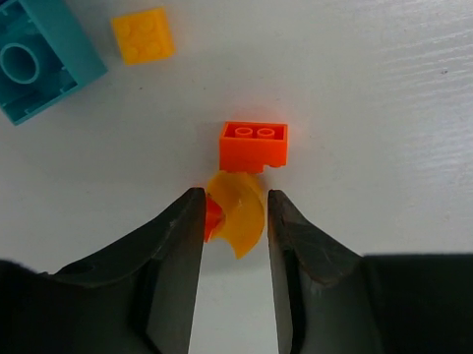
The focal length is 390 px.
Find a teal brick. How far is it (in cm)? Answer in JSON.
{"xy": [29, 51], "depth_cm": 12.3}
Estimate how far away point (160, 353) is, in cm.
8.0
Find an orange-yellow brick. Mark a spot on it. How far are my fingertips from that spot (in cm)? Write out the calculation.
Where the fingertips would meet: at (234, 197), depth ≈ 14.9 cm
Orange-yellow brick: at (143, 33), depth ≈ 13.0 cm
Forward = object depth - fingertip depth = 13.0 - 14.9 = -1.9 cm
Right of the fingertips ≈ -3.0 cm
Down from the fingertips ≈ -5.8 cm
Distance = sqrt(forward^2 + right^2 + down^2) = sqrt((-1.9)^2 + (-3.0)^2 + (-5.8)^2) = 6.8 cm
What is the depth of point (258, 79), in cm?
14.2
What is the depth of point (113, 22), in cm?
12.9
